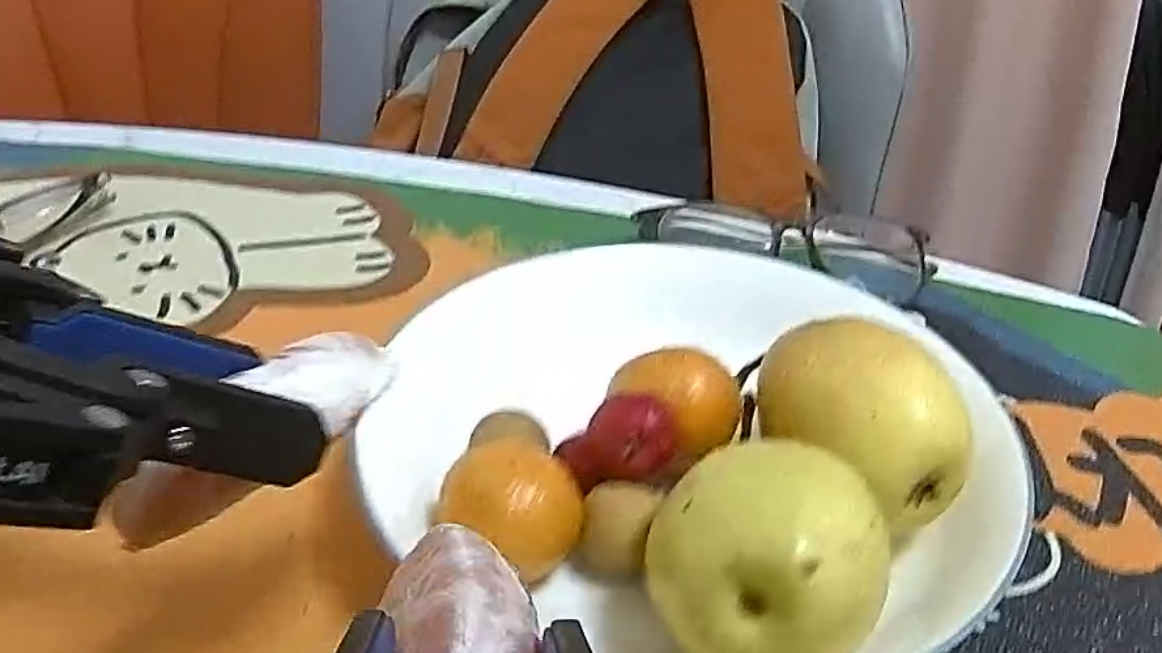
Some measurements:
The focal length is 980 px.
Operator: Width across the small red fruit @ x=631, y=432, please. I need it in meters.
Robot: 0.025
Operator: How far away does the yellow pear @ x=850, y=385 sit from the point where this was shot? I need it in meters.
Robot: 0.255
Operator: ok so the white bowl and the backpack, which one is further away from the camera in this shot
Robot: backpack
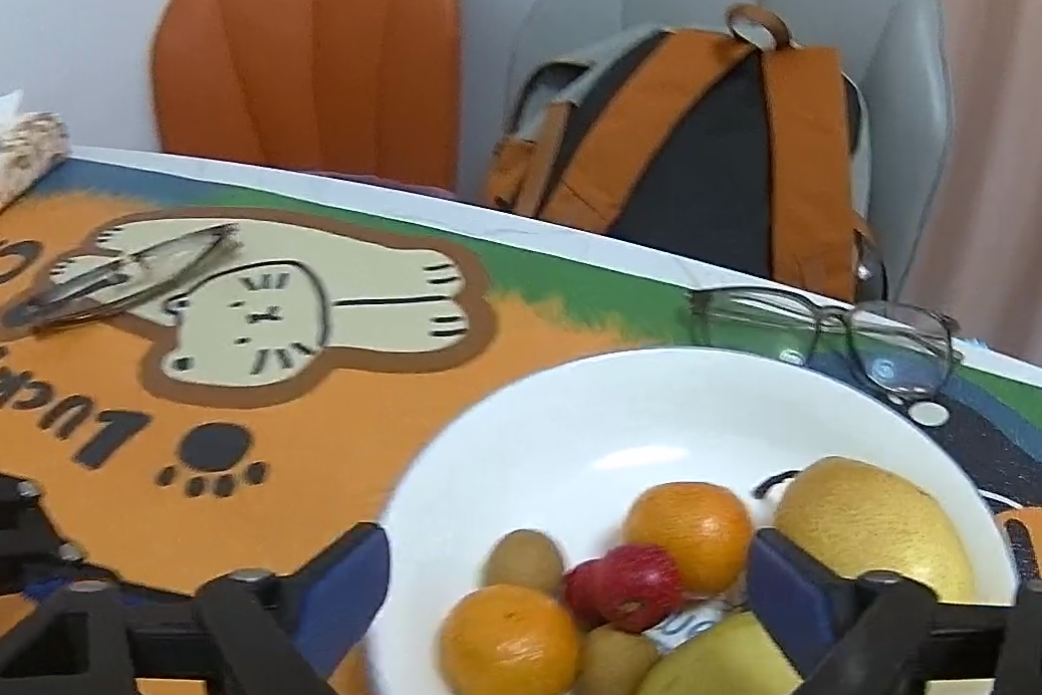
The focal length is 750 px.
Operator: How far away does the small red fruit @ x=635, y=585 sit from the point where this was shot? I need it in meters.
Robot: 0.200
Operator: ok so the white bowl and the backpack, which one is further away from the camera in this shot
Robot: backpack
